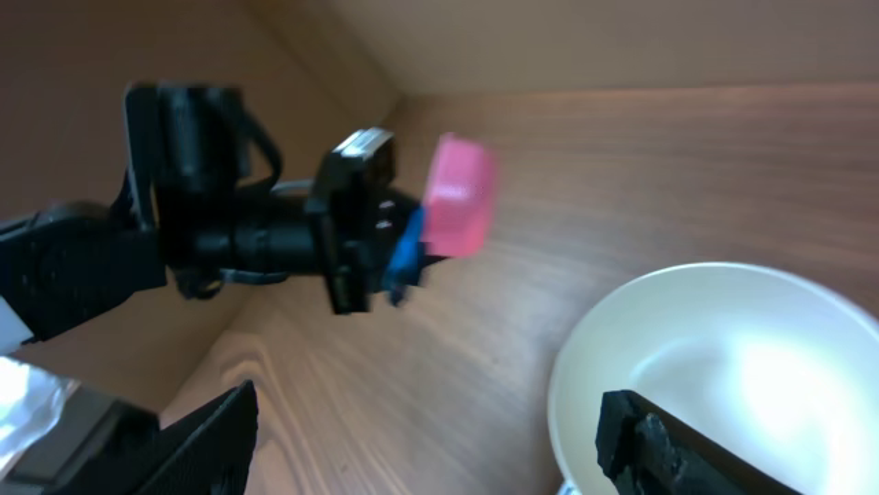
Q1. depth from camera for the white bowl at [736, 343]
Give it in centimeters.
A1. 27.9 centimetres

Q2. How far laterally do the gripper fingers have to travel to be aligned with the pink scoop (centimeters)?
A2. 1.3 centimetres right

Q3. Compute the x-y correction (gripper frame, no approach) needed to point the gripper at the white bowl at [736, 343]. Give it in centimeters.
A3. 19.0 centimetres right, 10.0 centimetres down

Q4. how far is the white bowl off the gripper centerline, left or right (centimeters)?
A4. 19.0 centimetres right

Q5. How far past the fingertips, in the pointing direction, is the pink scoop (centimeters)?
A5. 16.8 centimetres

